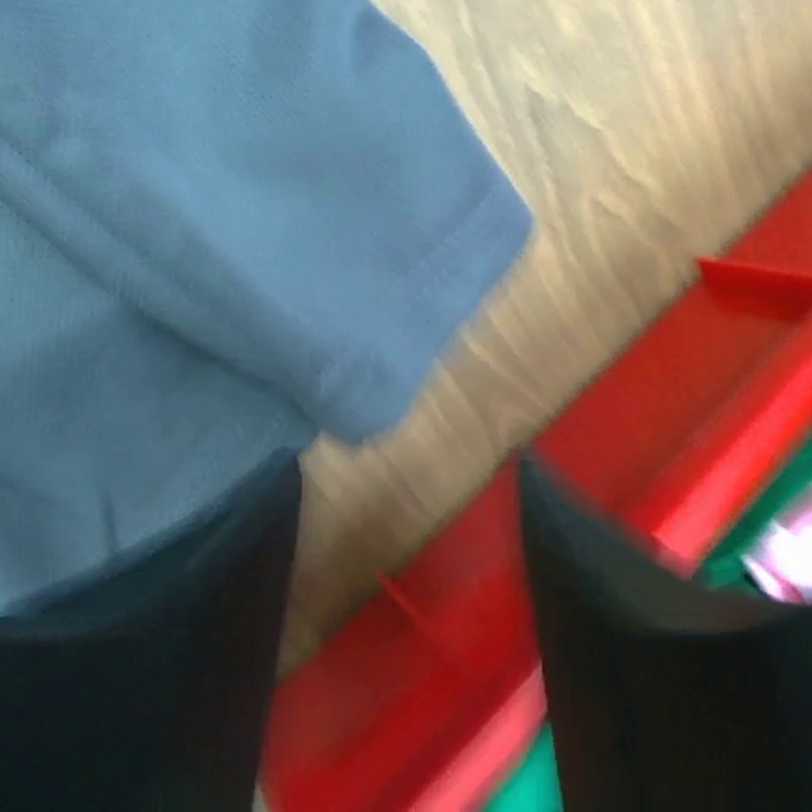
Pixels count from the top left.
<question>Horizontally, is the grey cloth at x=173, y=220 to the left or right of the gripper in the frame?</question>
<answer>left</answer>
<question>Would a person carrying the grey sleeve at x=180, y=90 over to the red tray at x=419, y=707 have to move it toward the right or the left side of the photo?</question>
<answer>right</answer>
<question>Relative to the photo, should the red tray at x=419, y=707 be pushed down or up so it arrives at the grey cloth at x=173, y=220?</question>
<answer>up</answer>
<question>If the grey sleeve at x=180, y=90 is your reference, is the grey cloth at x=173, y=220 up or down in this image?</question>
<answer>down</answer>
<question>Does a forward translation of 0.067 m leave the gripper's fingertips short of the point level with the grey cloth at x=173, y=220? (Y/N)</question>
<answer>N</answer>
